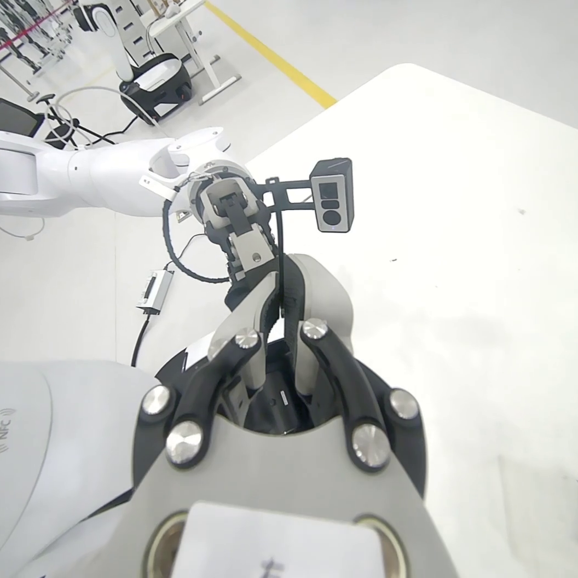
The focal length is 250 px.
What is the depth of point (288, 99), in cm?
195.0
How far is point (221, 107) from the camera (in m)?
2.250
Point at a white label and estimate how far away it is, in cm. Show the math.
Position in the image: (226, 541)
Endpoints: (181, 539), (379, 539)
Size in pixels = 379 - 181 = 198 px
Physical size ~ 3.7 cm
Depth = focal length * physical size / size in pixels = 250 * 3.7 / 198 = 4.7 cm
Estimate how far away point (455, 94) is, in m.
0.546
